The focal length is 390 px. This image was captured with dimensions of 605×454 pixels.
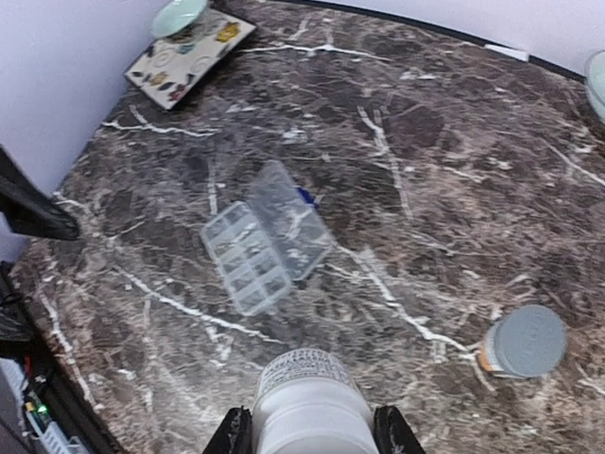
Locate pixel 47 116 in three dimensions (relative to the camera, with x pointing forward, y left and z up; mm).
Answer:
(590, 474, 206)

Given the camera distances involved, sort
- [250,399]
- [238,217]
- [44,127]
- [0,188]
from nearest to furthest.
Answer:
[0,188] → [250,399] → [238,217] → [44,127]

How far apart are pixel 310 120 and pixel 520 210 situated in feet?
0.91

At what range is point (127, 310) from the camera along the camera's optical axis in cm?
47.1

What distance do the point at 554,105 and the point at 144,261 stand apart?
56.7cm

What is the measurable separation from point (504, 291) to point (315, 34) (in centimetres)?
45.5

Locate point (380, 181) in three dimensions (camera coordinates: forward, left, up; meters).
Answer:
(0.424, -0.087, 0.051)

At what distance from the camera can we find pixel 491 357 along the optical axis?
26.2 cm

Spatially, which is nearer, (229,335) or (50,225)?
(50,225)

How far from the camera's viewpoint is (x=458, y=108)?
42.6 cm

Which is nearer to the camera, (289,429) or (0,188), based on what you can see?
(289,429)

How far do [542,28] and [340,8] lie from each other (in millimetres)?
317

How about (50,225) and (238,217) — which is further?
(238,217)

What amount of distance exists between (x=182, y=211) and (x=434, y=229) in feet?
1.05

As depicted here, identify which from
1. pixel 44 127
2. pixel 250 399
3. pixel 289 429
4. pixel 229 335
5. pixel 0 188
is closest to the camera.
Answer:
pixel 289 429

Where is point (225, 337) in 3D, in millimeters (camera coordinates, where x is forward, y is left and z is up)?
(414, 87, -124)

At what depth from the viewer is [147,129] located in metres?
0.59

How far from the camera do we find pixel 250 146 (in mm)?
502

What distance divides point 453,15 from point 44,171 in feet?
2.49

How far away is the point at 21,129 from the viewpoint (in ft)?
1.83

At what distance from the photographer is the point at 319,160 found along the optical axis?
46.0cm

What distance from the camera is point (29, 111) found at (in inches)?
21.89

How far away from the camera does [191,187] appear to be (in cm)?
51.0
